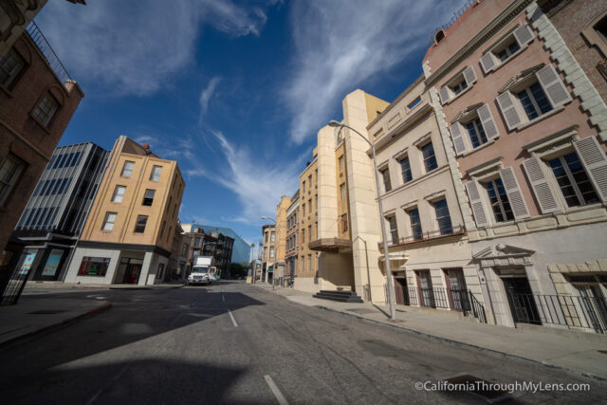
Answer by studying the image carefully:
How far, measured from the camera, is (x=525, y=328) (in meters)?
8.52

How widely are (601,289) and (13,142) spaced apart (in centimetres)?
2241

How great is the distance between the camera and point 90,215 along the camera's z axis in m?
23.7

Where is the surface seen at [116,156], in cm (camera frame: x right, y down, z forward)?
(-2206, -547, 2617)

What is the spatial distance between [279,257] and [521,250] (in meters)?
33.2

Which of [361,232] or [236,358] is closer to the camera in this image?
[236,358]

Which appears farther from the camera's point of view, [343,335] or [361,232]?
[361,232]

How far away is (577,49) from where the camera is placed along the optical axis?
8820mm

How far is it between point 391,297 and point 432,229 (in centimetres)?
561

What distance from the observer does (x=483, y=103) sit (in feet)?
38.2

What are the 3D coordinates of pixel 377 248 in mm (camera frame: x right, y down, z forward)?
(5718, 3569, 17062)

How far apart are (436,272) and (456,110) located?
9.46 metres

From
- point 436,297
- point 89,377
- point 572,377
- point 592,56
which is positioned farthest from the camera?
point 436,297

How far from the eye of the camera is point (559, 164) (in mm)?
8906

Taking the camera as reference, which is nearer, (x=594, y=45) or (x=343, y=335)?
(x=343, y=335)

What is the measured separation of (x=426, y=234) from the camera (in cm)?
1326

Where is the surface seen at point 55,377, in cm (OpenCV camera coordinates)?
(-386, 272, 346)

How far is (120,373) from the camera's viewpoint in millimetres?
3703

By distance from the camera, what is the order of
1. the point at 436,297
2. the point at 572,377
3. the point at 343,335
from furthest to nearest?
the point at 436,297
the point at 343,335
the point at 572,377

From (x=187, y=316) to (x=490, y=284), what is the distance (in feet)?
42.4

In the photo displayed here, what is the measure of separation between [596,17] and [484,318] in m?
12.7

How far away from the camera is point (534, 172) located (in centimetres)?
920

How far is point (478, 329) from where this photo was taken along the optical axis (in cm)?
825
